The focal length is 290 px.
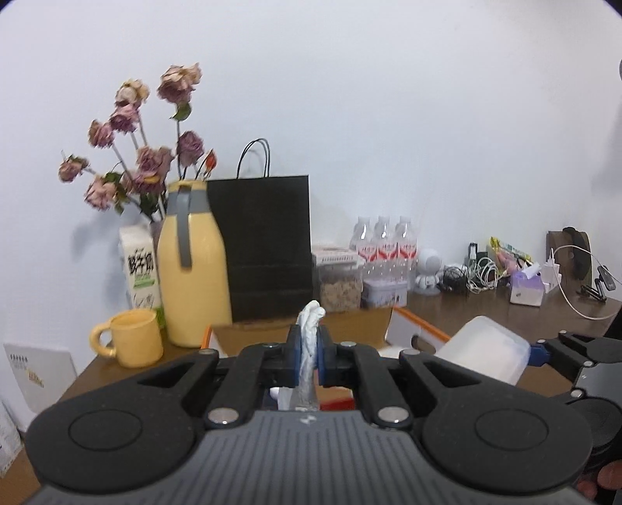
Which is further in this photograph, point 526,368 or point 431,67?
point 431,67

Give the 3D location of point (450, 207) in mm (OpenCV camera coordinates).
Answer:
(454, -168, 841)

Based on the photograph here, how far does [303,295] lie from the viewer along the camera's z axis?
0.674 m

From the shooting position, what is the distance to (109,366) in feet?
1.321

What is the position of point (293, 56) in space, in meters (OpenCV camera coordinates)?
(-0.044, -0.583, 0.682)

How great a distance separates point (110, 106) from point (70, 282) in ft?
1.779

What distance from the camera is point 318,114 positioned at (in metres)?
0.726

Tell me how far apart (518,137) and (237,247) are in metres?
1.109

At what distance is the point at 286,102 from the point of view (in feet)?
2.311

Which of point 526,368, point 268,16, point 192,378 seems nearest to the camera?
point 192,378

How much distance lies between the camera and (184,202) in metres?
0.440

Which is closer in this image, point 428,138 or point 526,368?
point 526,368

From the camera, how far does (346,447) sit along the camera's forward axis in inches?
1.95

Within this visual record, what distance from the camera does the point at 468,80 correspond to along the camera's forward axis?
780 mm

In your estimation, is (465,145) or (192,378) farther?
(465,145)

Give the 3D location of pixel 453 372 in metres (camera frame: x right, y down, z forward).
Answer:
(0.046, 0.036, 0.079)

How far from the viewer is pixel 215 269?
519 millimetres

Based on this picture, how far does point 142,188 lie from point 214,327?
0.321 meters

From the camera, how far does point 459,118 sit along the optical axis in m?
0.798

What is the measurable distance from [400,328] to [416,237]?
44.0cm

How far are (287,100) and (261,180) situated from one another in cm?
26.7

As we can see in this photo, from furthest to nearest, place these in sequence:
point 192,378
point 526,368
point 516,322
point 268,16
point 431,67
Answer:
point 431,67
point 268,16
point 516,322
point 526,368
point 192,378

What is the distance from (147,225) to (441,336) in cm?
63.4
